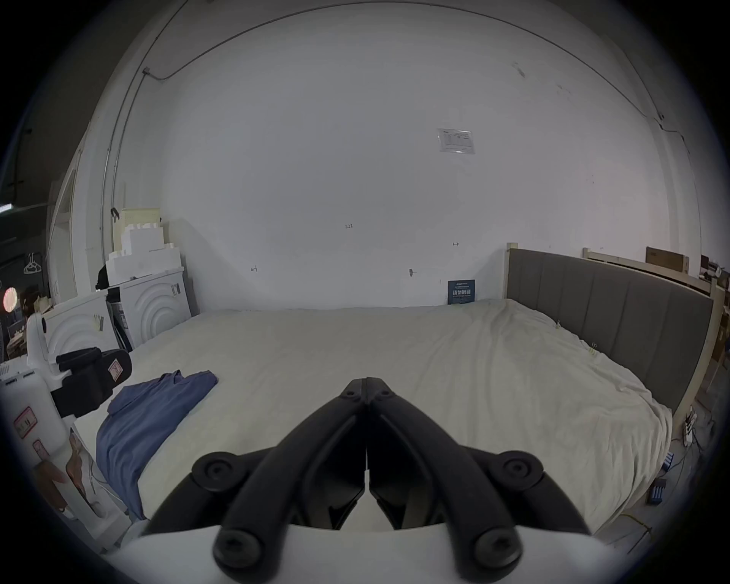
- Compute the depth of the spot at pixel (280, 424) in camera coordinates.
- 15.7 inches
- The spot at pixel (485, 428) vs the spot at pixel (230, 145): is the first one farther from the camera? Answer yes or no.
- no
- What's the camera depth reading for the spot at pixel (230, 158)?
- 43.5 inches
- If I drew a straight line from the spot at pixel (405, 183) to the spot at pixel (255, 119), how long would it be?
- 43.9 inches
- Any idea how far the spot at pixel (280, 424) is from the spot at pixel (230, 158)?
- 62.1 inches
